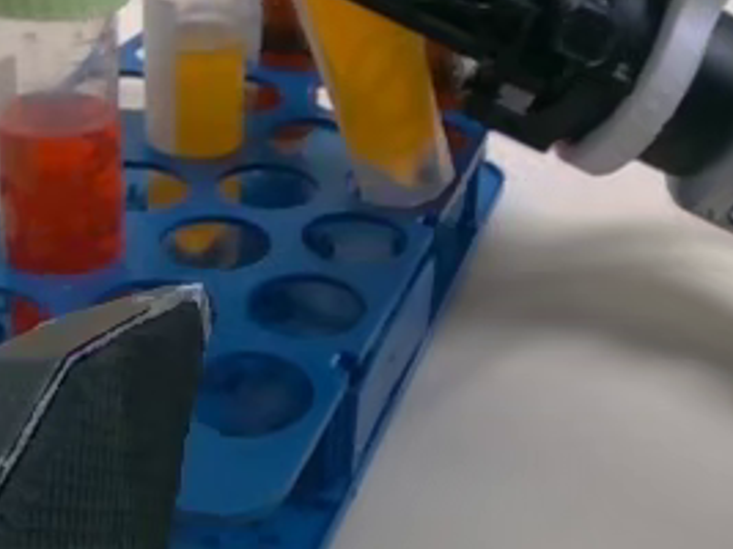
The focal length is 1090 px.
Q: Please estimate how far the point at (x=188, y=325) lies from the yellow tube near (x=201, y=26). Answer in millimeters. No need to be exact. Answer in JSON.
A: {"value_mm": 207}
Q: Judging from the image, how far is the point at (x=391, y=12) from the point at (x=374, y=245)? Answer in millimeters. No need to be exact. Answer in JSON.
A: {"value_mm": 61}
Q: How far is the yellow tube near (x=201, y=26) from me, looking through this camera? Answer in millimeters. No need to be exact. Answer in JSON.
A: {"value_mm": 288}
